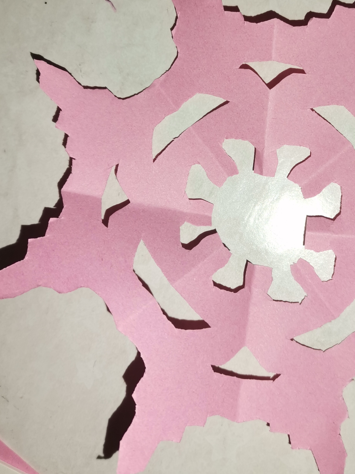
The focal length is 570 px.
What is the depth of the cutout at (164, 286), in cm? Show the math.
Opposite edges: (138, 245), (196, 321)
True size ≈ 3.8 cm
Size in the image = √((196 − 138)² + (321 − 245)²) = 96 px
Depth = focal length × true size / size in the image = 570 × 3.8 / 96 = 22.6 cm
